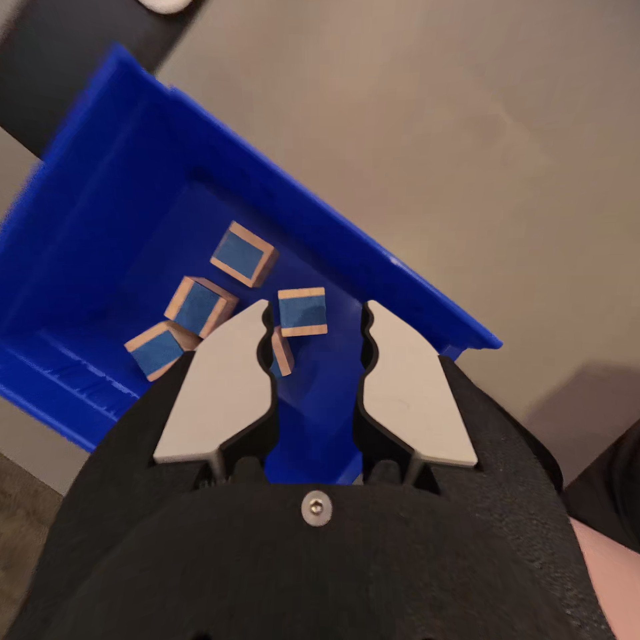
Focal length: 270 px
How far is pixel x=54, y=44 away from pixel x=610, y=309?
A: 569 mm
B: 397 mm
A
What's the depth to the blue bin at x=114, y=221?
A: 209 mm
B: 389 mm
A
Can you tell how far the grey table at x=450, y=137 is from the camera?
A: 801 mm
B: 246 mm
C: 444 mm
B
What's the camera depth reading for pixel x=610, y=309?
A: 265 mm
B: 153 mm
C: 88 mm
A
